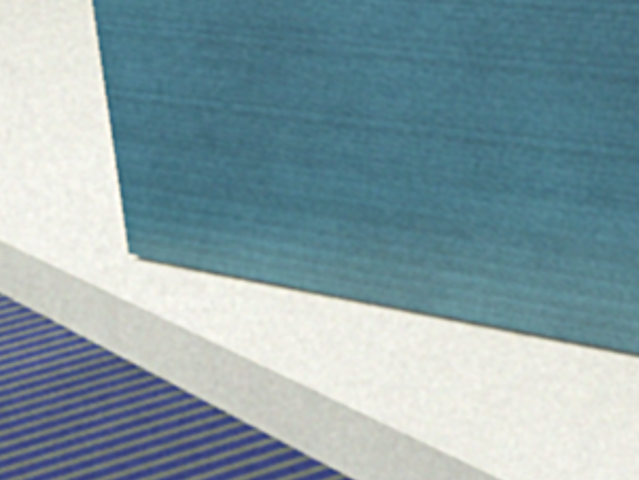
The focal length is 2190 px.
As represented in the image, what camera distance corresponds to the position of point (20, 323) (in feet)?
9.69

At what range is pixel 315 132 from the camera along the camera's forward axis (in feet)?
2.36

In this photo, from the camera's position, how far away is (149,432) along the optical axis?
250.5 centimetres

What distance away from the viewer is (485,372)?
651 millimetres

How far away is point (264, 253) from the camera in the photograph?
0.75 metres

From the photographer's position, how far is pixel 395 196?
0.70m

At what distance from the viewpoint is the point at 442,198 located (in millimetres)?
686

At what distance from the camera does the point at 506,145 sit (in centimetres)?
66.1

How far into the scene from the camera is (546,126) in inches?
25.51
